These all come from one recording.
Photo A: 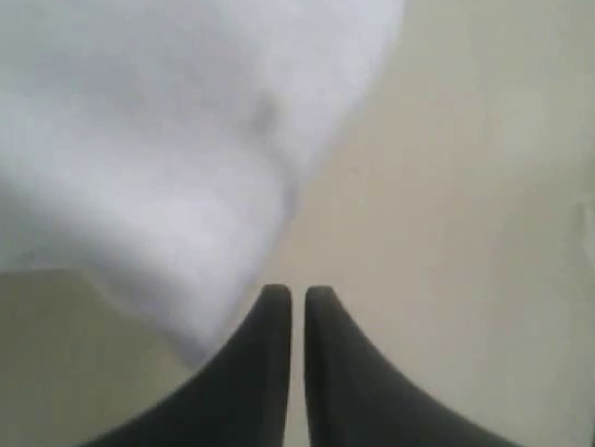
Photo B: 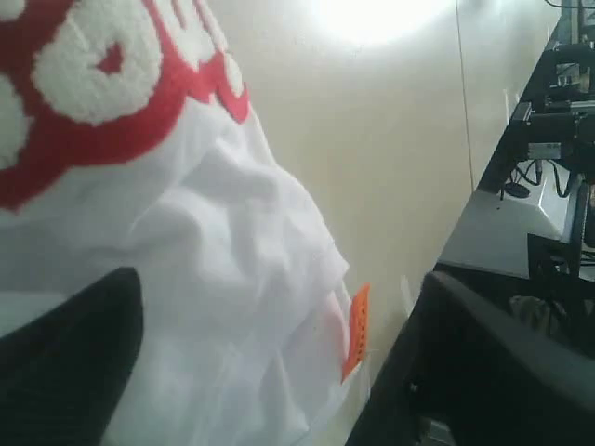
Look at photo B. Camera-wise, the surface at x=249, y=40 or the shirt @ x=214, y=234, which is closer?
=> The shirt @ x=214, y=234 is nearer the lens.
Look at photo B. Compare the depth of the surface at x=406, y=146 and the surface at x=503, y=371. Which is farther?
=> The surface at x=406, y=146 is farther.
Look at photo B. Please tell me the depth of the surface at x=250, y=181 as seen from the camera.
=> The camera is 7.1 in from the surface at x=250, y=181.
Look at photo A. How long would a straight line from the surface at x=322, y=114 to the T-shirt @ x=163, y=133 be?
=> Close to 2.3 in.
